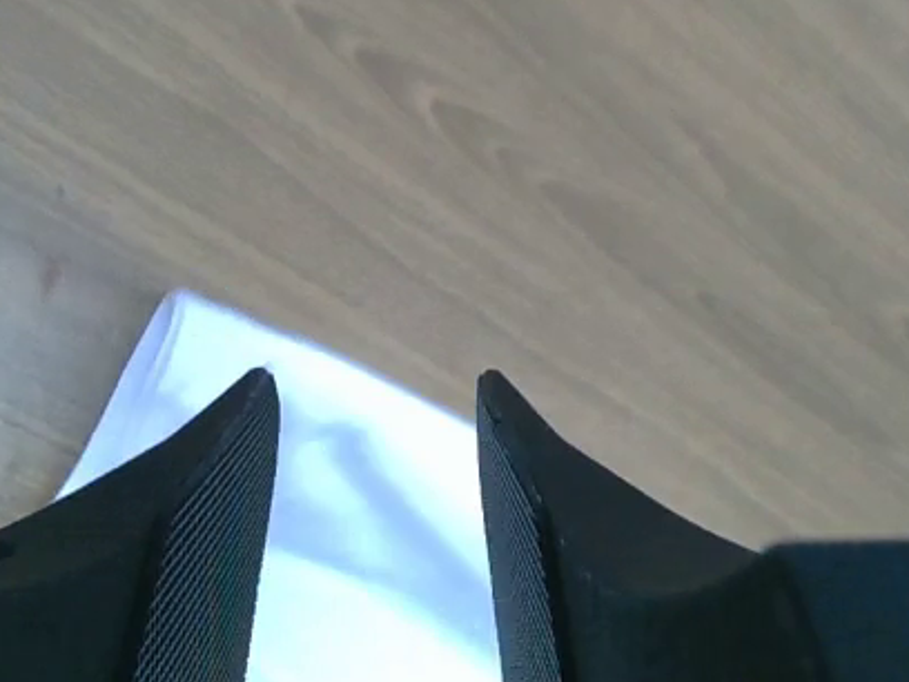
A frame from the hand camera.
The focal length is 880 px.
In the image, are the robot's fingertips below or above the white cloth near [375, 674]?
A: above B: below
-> A
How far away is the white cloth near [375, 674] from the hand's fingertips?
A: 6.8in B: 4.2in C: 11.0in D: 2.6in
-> A
